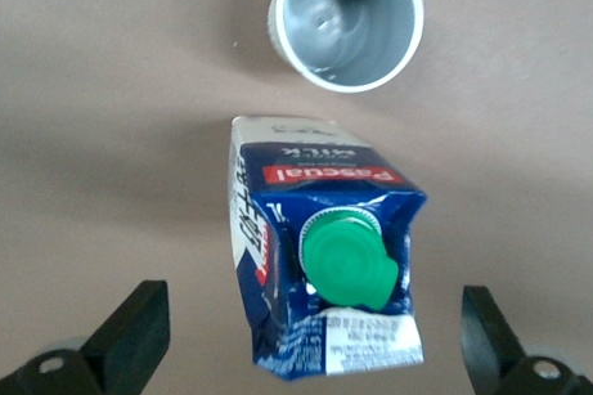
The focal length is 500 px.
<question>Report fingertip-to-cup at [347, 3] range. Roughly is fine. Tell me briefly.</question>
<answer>I'd put it at 10 inches.</answer>
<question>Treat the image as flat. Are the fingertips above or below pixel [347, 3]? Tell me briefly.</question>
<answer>The fingertips appear below pixel [347, 3] in the image.</answer>
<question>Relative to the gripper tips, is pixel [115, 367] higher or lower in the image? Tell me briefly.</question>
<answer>In the image, pixel [115, 367] appears lower than the gripper tips.</answer>
